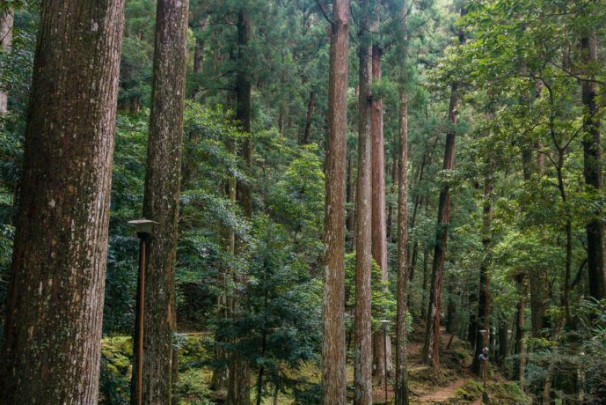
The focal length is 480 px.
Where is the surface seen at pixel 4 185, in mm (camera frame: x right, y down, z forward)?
(-4104, -206, 7258)

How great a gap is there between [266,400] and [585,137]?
40.5 ft

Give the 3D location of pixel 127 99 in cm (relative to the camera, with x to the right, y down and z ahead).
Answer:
(-677, -393, 2016)

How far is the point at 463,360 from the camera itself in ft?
84.7

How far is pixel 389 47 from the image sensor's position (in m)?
13.6

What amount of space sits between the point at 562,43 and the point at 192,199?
800 centimetres

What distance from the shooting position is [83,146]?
12.1 feet

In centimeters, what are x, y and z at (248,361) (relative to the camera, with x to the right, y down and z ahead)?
(-105, 314, 947)

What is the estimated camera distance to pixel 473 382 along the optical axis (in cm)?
2207

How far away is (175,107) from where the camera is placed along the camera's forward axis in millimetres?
7639

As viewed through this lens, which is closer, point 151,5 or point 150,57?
point 151,5

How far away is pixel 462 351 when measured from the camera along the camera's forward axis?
27.1 m

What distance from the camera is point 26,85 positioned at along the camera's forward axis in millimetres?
7562

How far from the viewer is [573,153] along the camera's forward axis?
13401mm

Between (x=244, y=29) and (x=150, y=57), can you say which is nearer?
(x=244, y=29)

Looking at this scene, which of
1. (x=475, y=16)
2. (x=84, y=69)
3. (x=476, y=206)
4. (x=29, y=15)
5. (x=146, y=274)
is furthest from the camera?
(x=476, y=206)

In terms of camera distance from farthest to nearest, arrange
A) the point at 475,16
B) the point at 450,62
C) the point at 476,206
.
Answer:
the point at 476,206, the point at 450,62, the point at 475,16

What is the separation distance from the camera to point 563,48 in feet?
34.1

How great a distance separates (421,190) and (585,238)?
1173 cm

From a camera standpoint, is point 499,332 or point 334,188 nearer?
point 334,188

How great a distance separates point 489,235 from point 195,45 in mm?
13657

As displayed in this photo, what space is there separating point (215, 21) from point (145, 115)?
3.70 m

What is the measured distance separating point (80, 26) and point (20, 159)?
389 cm
